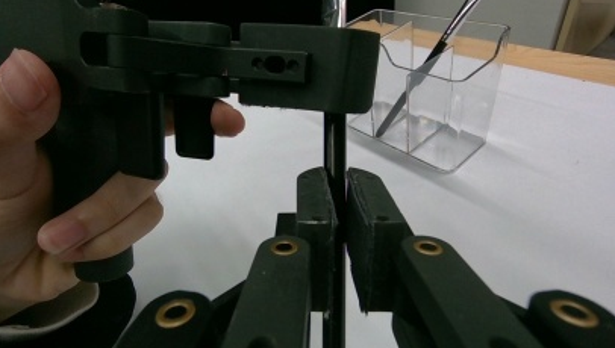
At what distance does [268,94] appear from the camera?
0.325 ft

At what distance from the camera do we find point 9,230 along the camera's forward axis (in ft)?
0.451

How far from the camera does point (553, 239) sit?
21.6 cm

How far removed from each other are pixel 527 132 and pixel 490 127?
31 mm

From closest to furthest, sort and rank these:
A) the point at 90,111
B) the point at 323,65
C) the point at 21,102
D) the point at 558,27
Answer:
the point at 323,65, the point at 21,102, the point at 90,111, the point at 558,27

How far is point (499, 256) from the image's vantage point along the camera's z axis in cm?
21.5

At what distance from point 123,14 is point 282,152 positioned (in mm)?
260

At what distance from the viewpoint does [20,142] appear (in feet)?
0.382

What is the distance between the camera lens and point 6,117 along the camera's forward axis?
0.106 m

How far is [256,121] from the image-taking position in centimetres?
40.3

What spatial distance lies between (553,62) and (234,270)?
441 mm

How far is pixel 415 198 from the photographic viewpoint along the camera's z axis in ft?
0.868

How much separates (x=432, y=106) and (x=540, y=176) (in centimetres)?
10.3

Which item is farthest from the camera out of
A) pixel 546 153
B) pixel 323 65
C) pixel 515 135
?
pixel 515 135

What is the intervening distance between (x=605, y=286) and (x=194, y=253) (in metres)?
0.276

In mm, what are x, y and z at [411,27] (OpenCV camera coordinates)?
(91, -128, 288)

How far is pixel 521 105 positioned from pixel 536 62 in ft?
0.440

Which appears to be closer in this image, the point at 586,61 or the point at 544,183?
the point at 544,183

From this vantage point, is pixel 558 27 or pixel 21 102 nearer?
pixel 21 102

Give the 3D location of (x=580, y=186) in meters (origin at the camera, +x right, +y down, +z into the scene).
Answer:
(0.201, 0.009, 0.241)

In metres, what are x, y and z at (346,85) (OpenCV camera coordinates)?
(0.009, -0.021, 0.078)

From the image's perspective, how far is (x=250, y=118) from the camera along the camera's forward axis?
0.410 m

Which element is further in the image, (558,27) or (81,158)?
(558,27)
